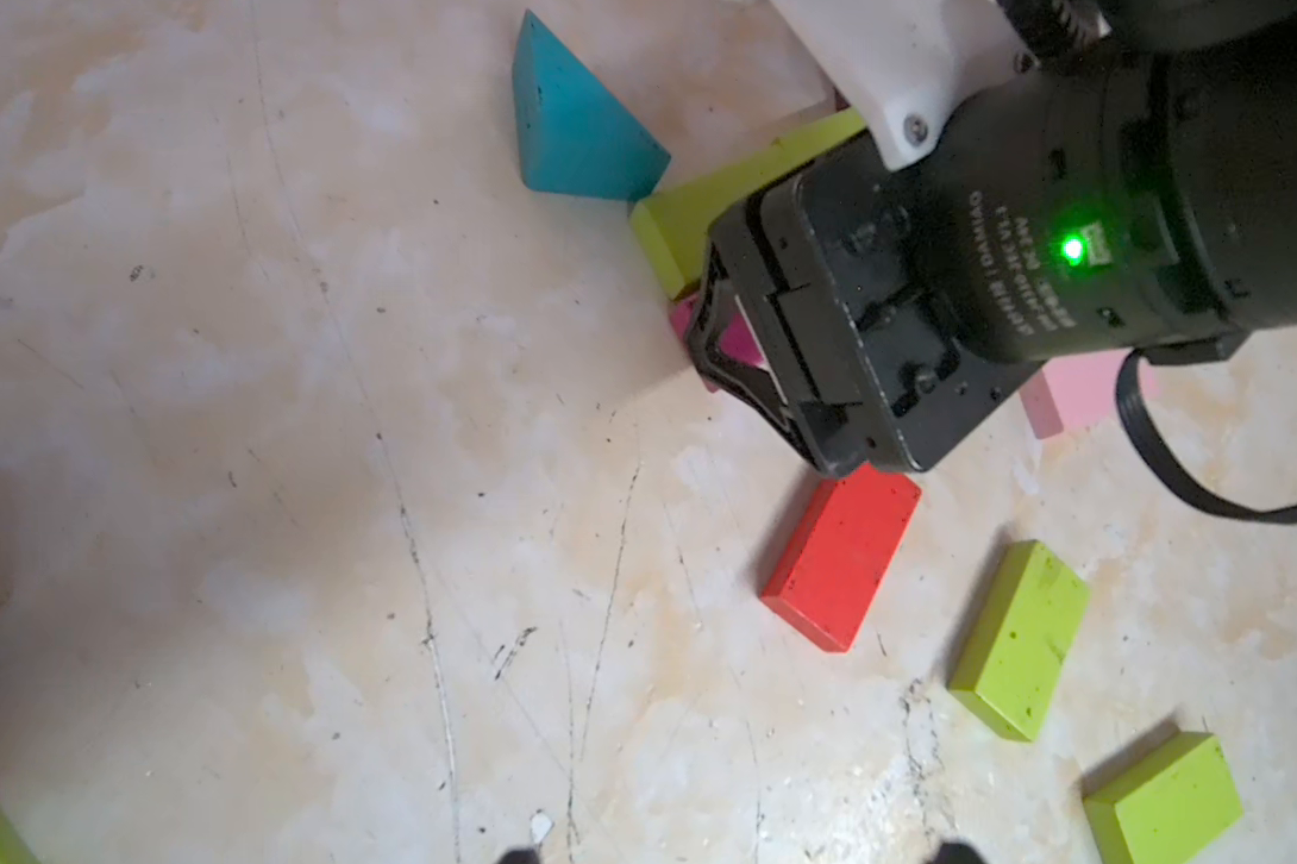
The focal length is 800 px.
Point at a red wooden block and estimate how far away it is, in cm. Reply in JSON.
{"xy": [844, 543], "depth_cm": 25.9}
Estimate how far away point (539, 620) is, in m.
0.23
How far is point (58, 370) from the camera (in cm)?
19.7
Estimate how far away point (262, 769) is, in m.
0.20
